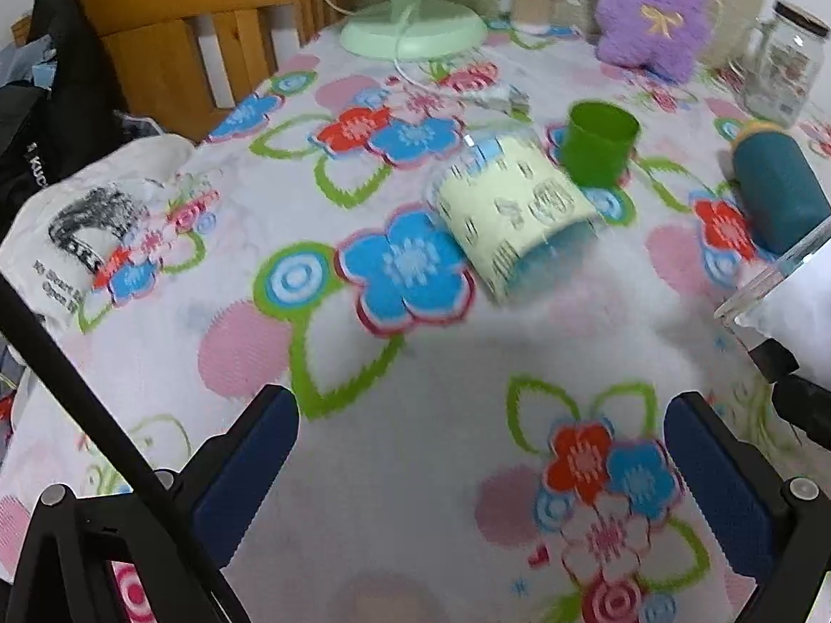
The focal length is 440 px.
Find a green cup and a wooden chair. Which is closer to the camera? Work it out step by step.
Green cup: at (600, 144), depth ≈ 27.2 cm
Wooden chair: at (189, 29), depth ≈ 54.8 cm
Compare the depths: 27.2 < 54.8
Answer: green cup
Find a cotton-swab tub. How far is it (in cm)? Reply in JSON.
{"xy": [533, 1], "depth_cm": 45.9}
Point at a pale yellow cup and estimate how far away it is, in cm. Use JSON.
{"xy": [518, 215], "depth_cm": 19.6}
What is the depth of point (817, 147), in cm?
40.0
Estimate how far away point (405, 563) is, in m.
0.15
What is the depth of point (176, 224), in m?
0.26
